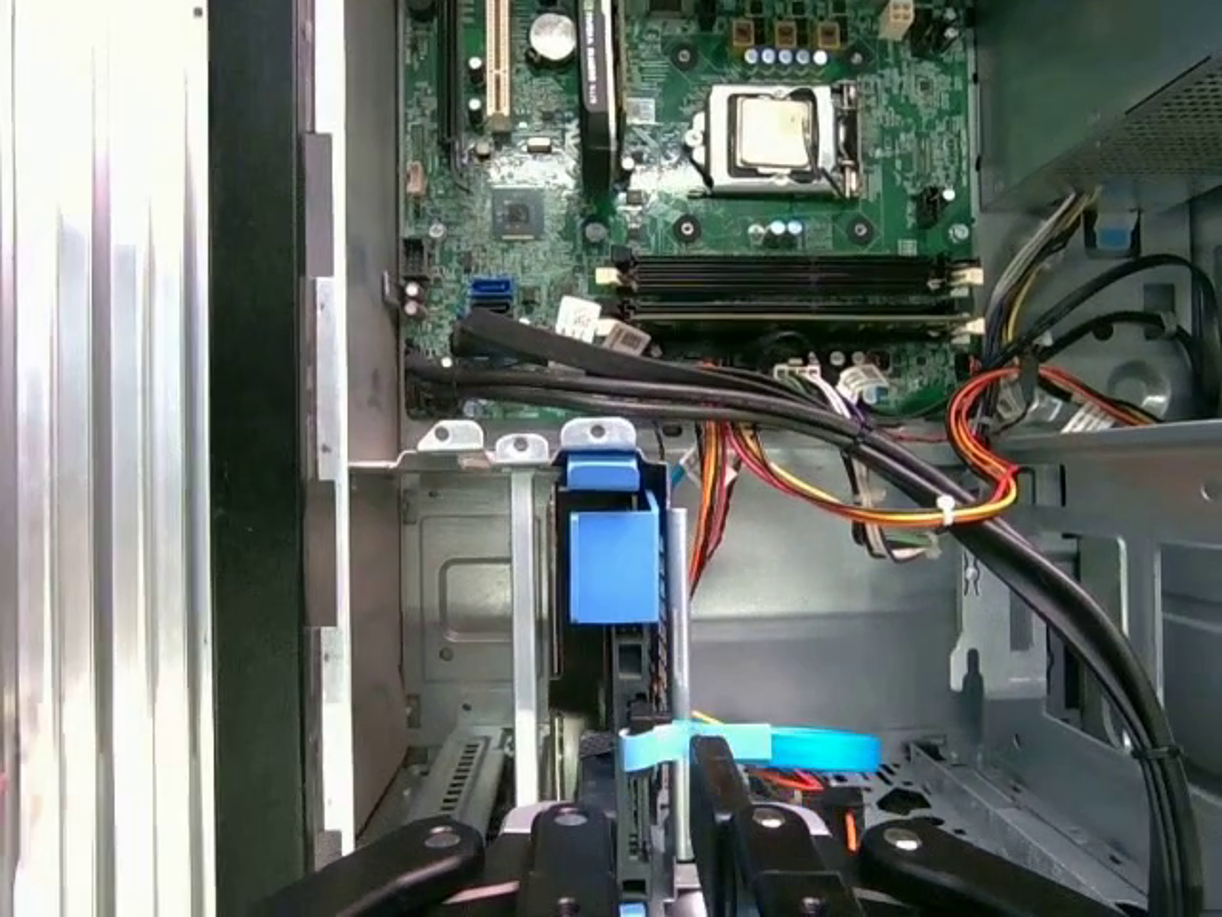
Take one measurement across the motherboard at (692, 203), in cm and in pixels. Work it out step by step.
Physical span: about 24.5 cm
Edges: (401, 203), (972, 203)
Span in the image = 972 - 401 = 571 px
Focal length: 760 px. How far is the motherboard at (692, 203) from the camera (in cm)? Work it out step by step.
Depth = focal length * physical span / span in the image = 760 * 24.5 / 571 = 32.6 cm
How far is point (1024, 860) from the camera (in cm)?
23.7
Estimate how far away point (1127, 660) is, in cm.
21.0
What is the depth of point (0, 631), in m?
0.32
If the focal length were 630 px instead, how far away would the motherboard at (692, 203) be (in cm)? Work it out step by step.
Depth = focal length * physical span / span in the image = 630 * 24.5 / 571 = 27.0 cm
